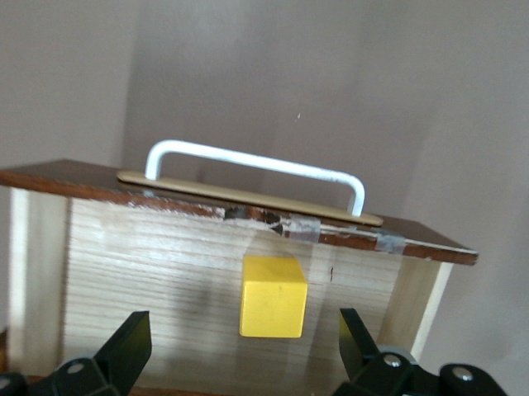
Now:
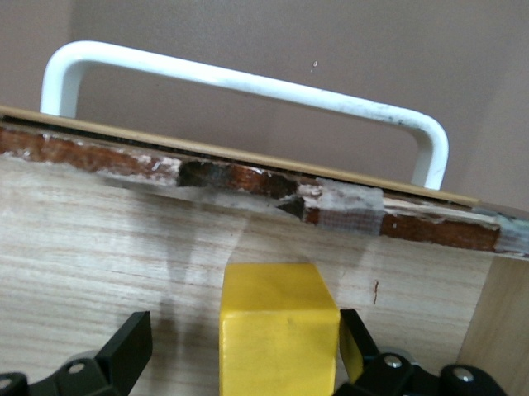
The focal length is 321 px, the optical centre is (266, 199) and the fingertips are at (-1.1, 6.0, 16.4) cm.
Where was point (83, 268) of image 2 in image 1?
[154, 259]
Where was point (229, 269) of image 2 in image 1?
[245, 259]
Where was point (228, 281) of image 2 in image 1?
[245, 265]
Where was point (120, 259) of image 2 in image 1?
[176, 254]
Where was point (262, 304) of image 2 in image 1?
[265, 278]
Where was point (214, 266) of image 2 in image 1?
[232, 258]
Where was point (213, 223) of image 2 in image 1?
[232, 232]
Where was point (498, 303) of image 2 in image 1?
[404, 280]
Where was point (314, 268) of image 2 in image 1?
[293, 259]
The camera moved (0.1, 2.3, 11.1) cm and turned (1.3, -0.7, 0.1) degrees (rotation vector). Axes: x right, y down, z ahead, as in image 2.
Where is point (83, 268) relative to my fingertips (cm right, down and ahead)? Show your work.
Match in image 1: (154, 259)
Lens distortion: small
Without the rotation = (154, 259) rotated by (-1.3, 0.7, -0.1) degrees = (158, 266)
Parallax in x = 158 - 83 = 75 px
Pixels from centre = 158 - 266 = -108 px
Depth = (focal length × move right - pixels from centre × move ahead) / parallax = (321 × 0.1 - (-108) × 11.1) / 75 = (32.1 - (-1198.8)) / 75 = 1230.9 / 75 = 16.4 cm
Right of the camera = (x - centre x) × depth / focal length = (83 - 266) × 16.4 / 321 = -9.3 cm
Down from the camera = (y - centre y) × depth / focal length = (268 - 199) × 16.4 / 321 = 3.5 cm
Offset = (right, down, depth) - fingertips = (-9.3, 3.5, 16.4) - (-1.1, 6.0, 16.4) = (-8.2, -2.5, 0.0) cm
Between the fingers? no
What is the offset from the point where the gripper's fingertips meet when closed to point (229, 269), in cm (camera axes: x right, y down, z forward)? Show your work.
Match in image 1: (245, 259)
Lens distortion: small, but the shift is too small to rely on once the turn is undone
Depth by eye ≈ 16.3 cm
Right of the camera = (x - centre x) × depth / focal length = (229 - 266) × 16.3 / 321 = -1.9 cm
Down from the camera = (y - centre y) × depth / focal length = (269 - 199) × 16.3 / 321 = 3.6 cm
Offset = (right, down, depth) - fingertips = (-1.9, 3.6, 16.3) - (-1.1, 6.0, 16.4) = (-0.8, -2.4, -0.1) cm
Between the fingers? no
